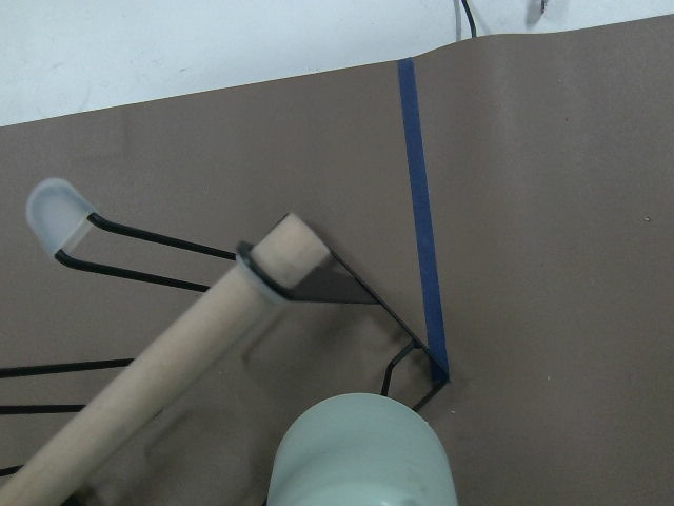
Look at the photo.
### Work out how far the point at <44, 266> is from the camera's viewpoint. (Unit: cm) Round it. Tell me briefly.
Maybe 34 cm.

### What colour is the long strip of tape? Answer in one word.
Blue

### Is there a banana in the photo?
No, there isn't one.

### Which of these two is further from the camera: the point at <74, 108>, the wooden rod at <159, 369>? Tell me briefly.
The point at <74, 108>, by depth.

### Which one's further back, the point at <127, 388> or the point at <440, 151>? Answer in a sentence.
The point at <440, 151> is the farther one.

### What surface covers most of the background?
Most of the background is a plain brown sheet, with a white area beyond its edge.

